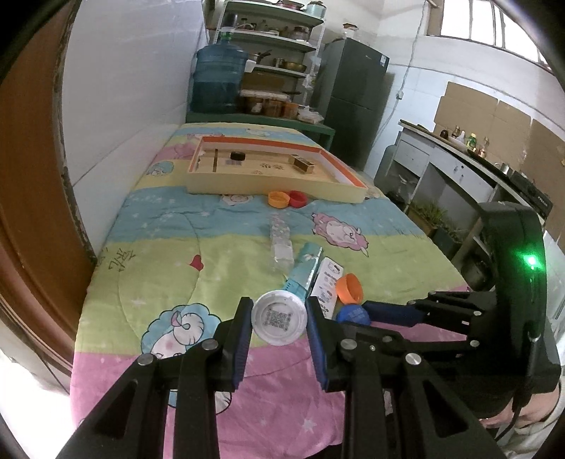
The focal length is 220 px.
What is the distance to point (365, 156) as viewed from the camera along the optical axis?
2.31 m

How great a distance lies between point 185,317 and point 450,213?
1.70 metres

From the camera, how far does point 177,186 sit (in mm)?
297

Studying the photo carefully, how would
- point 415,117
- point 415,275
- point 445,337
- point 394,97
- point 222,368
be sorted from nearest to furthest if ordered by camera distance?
1. point 222,368
2. point 445,337
3. point 415,275
4. point 415,117
5. point 394,97

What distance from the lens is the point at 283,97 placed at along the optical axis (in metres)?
0.98

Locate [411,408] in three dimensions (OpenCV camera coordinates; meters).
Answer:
(0.040, 0.050, 0.043)

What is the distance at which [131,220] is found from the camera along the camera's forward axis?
221mm

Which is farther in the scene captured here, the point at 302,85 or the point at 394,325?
the point at 302,85

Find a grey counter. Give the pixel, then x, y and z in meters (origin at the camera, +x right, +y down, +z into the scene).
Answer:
(455,162), at (1.022, -0.485, 0.877)

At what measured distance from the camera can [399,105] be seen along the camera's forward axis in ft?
5.54

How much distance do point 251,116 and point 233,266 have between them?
100.5 centimetres

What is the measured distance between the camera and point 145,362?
0.06m

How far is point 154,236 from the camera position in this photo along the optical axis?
209 mm

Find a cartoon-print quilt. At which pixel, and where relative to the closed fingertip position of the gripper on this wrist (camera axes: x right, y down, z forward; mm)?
(219,261), offset (-58, -20, 73)

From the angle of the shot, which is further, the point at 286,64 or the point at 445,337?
the point at 286,64

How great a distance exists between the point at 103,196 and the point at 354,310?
294 mm

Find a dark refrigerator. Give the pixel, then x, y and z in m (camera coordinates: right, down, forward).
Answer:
(356, 102), at (0.802, -1.496, 1.801)

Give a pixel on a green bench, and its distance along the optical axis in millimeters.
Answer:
[261, 120], 970 millimeters

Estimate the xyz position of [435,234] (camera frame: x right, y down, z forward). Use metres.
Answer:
(1.002, -0.074, 1.128)

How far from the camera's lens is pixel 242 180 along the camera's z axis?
296 mm

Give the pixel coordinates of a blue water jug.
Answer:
[219,83]

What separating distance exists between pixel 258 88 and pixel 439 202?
145.8 cm
